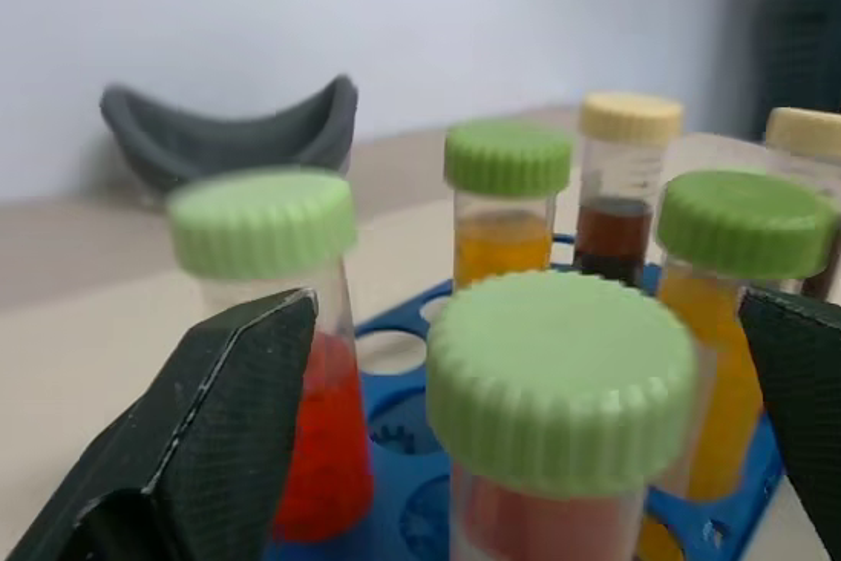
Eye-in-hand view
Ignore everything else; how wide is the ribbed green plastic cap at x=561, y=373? 3.3 centimeters
